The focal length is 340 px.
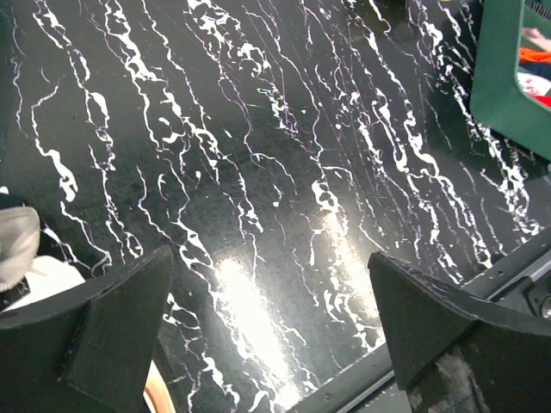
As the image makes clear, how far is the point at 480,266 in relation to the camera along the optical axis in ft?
1.491

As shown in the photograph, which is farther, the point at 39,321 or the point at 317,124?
the point at 317,124

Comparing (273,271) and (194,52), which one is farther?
(194,52)

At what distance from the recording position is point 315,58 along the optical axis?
0.439m

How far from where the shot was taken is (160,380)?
0.276 m

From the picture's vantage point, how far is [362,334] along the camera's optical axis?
1.243ft

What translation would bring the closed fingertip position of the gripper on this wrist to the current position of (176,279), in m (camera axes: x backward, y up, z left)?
(-0.180, -0.049, 0.096)

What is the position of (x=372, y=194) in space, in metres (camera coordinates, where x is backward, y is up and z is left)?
(-0.422, 0.020, -0.120)

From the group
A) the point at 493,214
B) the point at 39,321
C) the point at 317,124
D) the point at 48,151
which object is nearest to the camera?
the point at 39,321

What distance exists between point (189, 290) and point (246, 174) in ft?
0.451

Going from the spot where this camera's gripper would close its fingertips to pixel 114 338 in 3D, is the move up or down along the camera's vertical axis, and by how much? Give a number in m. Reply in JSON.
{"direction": "down", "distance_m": 0.017}

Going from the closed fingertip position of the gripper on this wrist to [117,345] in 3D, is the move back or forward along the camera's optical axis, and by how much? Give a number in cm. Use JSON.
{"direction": "back", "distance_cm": 5.3}

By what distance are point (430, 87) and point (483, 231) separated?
0.734 ft

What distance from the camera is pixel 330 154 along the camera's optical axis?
1.361 ft

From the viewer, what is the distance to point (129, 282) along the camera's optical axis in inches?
4.02

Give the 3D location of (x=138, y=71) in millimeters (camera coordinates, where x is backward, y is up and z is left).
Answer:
(-360, 149, 150)

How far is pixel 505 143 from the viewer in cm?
52.2

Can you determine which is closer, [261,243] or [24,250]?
[24,250]

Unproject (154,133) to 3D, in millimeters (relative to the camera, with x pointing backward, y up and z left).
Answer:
(-352, 80, 129)

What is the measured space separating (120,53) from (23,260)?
0.762 ft

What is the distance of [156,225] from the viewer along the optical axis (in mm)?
334

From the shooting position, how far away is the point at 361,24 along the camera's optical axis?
47.8 centimetres

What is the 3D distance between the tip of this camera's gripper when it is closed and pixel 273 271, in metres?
0.218

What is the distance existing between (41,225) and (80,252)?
4.1 cm

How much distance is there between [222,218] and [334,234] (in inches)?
5.20

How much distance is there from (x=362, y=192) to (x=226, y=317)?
0.220 metres

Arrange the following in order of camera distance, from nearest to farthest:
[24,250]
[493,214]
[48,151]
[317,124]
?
[24,250], [48,151], [317,124], [493,214]
